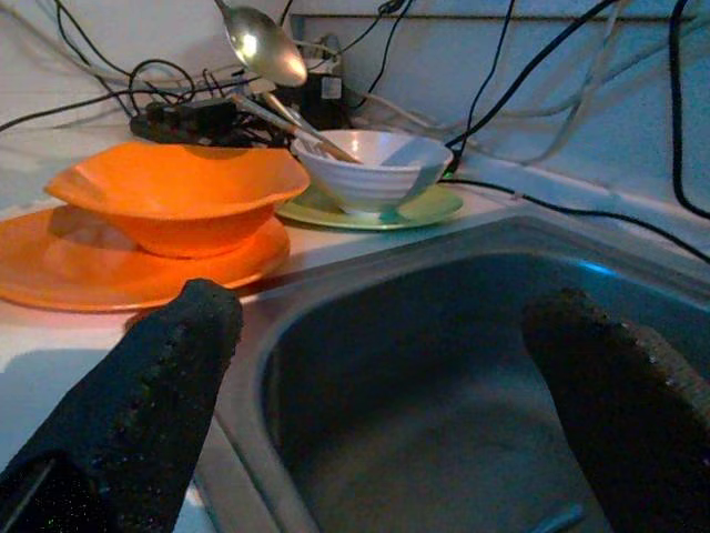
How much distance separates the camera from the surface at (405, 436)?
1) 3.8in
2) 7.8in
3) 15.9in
3)

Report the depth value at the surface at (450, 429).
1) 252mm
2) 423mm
2)

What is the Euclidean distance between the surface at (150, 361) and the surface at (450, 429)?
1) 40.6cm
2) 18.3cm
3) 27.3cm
1)

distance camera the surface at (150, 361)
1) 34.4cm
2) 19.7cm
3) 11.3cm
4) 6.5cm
4)

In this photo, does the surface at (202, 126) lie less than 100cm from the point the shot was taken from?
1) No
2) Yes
2)

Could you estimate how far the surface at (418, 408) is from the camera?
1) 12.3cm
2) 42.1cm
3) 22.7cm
2)

